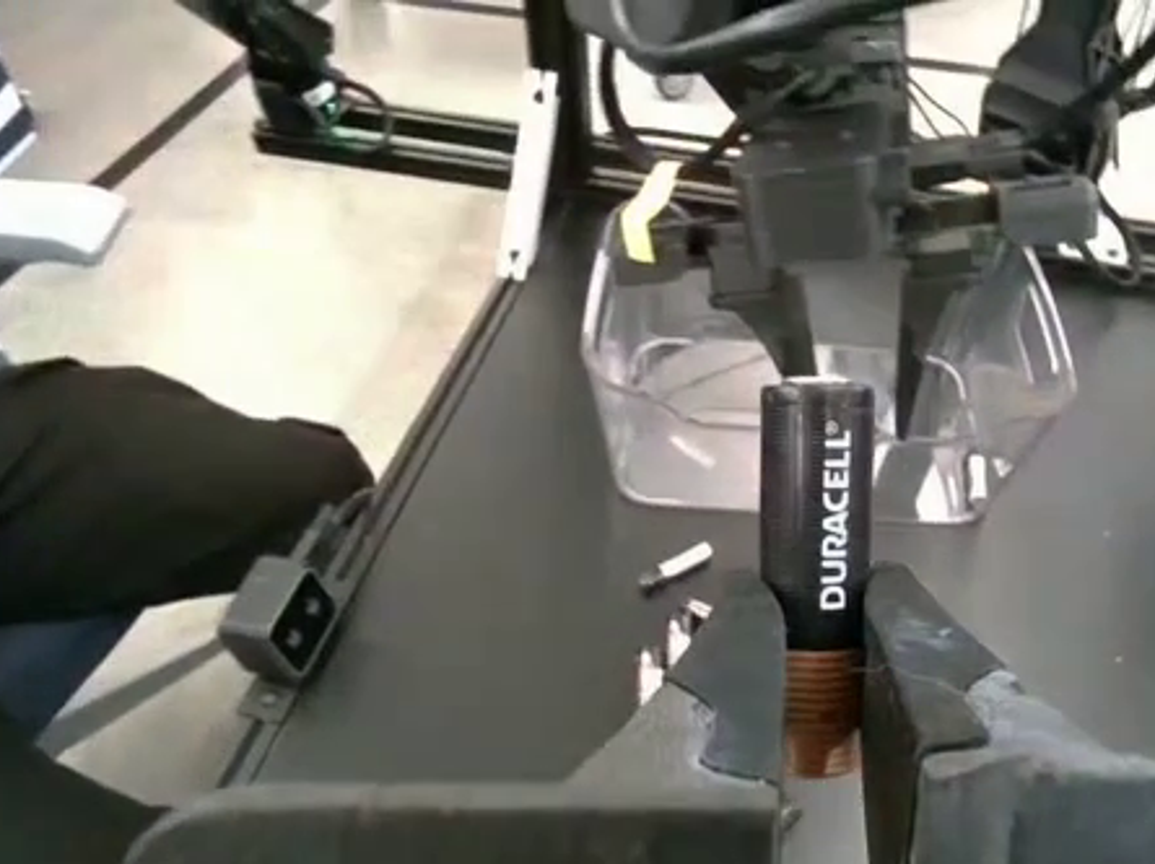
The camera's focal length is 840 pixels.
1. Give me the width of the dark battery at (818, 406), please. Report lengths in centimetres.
1.3 cm
